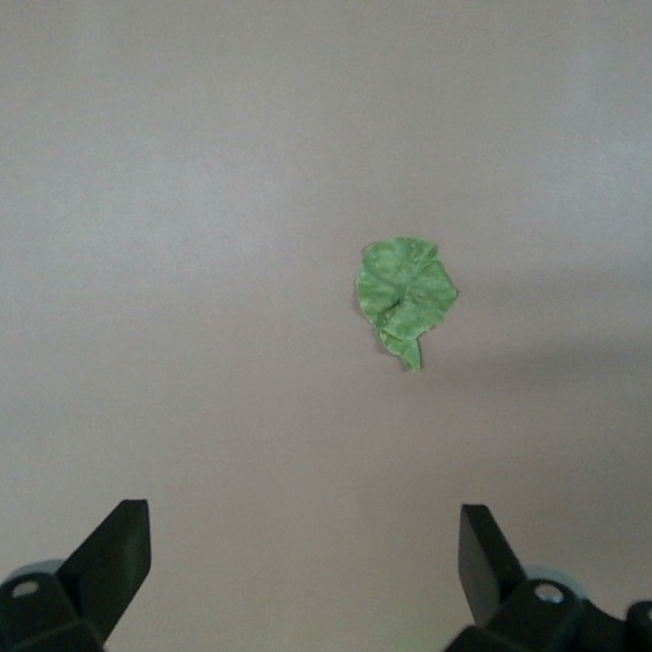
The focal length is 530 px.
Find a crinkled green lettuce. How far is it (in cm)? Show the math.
Pixel: (406, 291)
Edges: (368, 318), (450, 280)
Span in the image = sqrt((450 - 368)**2 + (318 - 280)**2) = 90 px
Physical span ~ 10.0 cm
Distance from the camera = focal length * physical span / span in the image = 530 * 10.0 / 90 = 58.9 cm
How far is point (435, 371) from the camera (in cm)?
61.0
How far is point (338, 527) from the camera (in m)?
0.644
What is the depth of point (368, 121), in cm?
56.7
